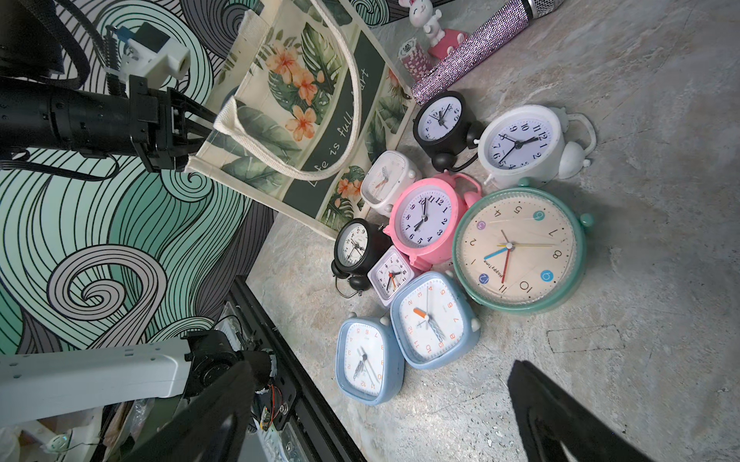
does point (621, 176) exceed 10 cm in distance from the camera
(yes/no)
Yes
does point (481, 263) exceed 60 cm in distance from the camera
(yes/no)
No
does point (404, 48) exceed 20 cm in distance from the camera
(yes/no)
Yes
